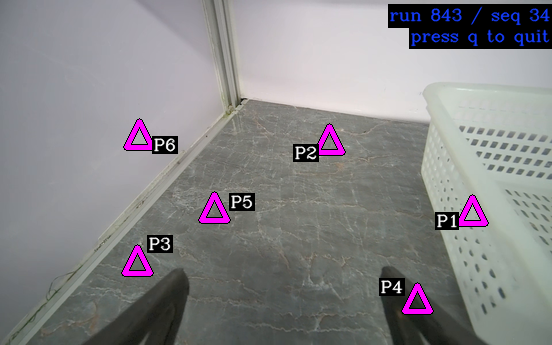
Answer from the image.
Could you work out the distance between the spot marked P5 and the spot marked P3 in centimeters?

8.9 centimetres

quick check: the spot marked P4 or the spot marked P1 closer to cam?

The spot marked P4

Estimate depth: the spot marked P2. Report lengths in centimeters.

33.8 centimetres

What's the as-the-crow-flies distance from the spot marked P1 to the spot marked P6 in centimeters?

38.3 centimetres

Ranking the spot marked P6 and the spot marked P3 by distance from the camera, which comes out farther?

The spot marked P6

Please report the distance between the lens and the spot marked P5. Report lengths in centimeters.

24.2 centimetres

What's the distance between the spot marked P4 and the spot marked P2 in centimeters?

28.5 centimetres

